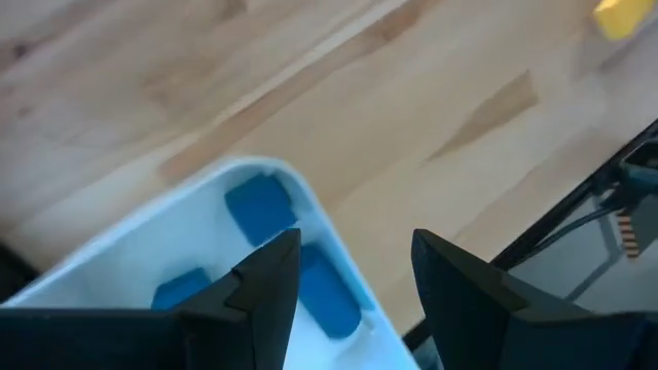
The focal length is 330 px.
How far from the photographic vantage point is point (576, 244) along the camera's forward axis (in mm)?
333

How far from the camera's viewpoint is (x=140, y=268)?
19.9 centimetres

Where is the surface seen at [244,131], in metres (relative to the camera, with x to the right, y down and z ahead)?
(-0.054, -0.035, 0.206)

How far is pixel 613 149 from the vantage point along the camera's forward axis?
0.320m

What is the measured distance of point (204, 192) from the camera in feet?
0.672

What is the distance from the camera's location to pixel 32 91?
0.548 feet

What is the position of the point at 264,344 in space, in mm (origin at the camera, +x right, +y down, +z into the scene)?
(-13, 30, 64)

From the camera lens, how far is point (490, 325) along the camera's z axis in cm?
6.6

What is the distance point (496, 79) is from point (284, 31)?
166mm

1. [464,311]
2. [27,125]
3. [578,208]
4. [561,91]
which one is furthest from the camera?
[578,208]

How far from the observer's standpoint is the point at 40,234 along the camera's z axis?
184 mm

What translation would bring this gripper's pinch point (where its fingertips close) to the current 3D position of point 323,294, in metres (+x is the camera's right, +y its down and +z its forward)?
(-0.015, 0.048, 0.102)

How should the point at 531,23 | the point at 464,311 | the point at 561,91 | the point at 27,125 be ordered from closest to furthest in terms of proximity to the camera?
1. the point at 464,311
2. the point at 27,125
3. the point at 531,23
4. the point at 561,91

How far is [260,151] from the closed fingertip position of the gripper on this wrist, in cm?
12.4

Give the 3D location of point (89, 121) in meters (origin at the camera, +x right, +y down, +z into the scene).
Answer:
(-0.130, -0.036, 0.178)

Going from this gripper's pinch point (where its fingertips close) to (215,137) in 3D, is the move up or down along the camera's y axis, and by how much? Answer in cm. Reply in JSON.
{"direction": "up", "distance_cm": 5.0}

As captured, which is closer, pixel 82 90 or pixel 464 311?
pixel 464 311

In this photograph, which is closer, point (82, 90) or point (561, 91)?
point (82, 90)

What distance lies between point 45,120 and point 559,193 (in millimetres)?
392

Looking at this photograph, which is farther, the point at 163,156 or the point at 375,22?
the point at 375,22

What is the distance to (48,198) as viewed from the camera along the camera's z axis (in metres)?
0.181

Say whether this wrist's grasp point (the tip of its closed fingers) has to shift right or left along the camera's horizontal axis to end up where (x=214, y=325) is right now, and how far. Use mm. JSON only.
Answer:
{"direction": "left", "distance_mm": 24}

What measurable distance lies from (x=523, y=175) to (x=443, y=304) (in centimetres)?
25.2

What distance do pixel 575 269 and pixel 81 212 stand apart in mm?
430

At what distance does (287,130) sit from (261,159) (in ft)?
0.083

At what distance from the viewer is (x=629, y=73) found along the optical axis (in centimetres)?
30.2

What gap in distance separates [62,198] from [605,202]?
0.444 m
